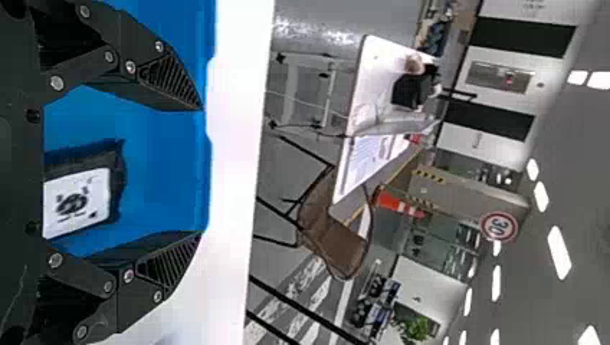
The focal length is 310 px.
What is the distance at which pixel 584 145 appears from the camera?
5.001 m

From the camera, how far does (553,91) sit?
7433 millimetres

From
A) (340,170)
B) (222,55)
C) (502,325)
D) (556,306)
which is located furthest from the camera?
(502,325)

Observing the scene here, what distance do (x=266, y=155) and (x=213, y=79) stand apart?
1629 millimetres

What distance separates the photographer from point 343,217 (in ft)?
13.561

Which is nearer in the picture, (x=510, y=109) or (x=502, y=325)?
(x=502, y=325)

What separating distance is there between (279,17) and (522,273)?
20.626 ft

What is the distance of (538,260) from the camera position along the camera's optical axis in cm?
516.1

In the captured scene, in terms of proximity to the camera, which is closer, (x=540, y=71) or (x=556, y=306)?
(x=556, y=306)

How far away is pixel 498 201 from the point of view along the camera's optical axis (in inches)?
281.04

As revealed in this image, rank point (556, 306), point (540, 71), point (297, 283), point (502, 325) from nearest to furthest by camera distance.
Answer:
point (297, 283)
point (556, 306)
point (502, 325)
point (540, 71)

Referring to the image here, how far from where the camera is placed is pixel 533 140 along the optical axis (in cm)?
797.0

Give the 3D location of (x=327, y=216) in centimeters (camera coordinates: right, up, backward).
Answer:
(14.4, -29.6, -204.8)

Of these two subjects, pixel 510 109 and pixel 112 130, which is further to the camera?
pixel 510 109

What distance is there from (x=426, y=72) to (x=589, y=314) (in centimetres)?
361.4

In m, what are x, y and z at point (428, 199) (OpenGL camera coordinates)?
(3.114, -0.706, -7.897)

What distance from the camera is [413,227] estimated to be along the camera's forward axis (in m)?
9.766

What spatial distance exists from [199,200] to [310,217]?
1.530 meters

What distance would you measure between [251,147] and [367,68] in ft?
2.194

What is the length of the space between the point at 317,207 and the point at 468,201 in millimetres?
6818

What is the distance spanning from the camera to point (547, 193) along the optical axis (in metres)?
5.933

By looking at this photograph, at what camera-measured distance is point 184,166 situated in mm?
335

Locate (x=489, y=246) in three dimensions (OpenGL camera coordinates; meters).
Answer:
(5.292, -2.163, -8.871)
